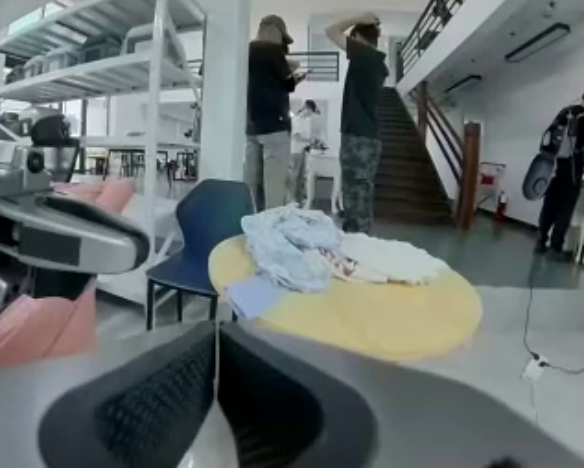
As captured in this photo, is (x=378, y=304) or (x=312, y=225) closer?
(x=378, y=304)

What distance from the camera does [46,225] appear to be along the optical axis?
13.2 centimetres

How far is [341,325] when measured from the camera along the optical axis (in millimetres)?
411

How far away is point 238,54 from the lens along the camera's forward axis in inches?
55.18

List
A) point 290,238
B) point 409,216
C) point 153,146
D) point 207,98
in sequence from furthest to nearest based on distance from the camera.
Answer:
point 409,216 > point 207,98 > point 153,146 > point 290,238

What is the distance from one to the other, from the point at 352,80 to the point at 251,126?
2.377 feet

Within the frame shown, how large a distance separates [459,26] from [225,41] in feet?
12.201

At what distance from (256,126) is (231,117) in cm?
30.2

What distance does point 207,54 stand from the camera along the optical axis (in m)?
1.412

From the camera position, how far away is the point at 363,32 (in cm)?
145.0

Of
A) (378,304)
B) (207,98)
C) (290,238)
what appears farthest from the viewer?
(207,98)

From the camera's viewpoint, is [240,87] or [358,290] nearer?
[358,290]

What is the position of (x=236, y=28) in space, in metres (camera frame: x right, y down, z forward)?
(-0.272, -1.209, 1.347)

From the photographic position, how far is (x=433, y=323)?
0.444 meters

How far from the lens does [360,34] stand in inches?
57.15

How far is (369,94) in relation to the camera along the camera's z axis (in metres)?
1.520

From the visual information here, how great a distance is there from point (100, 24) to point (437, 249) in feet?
9.667

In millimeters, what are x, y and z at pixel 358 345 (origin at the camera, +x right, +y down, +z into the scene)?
(90, 147, 374)

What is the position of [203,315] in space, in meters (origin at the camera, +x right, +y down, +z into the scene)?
(-0.476, 0.473, 1.501)

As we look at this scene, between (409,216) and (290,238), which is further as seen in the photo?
(409,216)

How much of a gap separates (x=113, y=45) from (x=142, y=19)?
0.232 meters

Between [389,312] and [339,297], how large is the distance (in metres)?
0.083

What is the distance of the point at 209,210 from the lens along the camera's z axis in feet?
4.539
